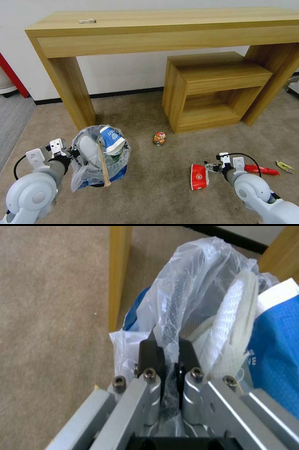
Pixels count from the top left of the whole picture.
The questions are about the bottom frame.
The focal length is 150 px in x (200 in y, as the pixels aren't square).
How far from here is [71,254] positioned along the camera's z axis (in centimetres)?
61.8

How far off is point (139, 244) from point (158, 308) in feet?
2.281

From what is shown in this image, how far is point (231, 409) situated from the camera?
7.0cm

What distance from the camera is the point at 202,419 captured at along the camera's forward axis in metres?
0.094

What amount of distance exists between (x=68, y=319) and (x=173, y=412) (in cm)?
50.3

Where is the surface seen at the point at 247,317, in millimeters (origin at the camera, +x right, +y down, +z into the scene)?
(81, -13, 124)

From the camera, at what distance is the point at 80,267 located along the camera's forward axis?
0.604m

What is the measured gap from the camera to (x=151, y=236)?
0.794 m

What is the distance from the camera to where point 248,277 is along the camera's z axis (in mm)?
135

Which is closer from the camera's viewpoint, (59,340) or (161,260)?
(59,340)

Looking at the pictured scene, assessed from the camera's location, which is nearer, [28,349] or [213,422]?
[213,422]

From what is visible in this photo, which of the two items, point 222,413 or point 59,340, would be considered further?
point 59,340

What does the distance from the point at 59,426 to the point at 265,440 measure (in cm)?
45.2

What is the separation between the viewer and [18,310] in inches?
18.93

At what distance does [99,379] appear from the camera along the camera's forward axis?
45.5 cm

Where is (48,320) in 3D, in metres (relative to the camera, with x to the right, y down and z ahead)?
(-0.328, -0.044, 0.489)

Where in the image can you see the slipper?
(232, 329)

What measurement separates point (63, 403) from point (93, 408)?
0.407 meters
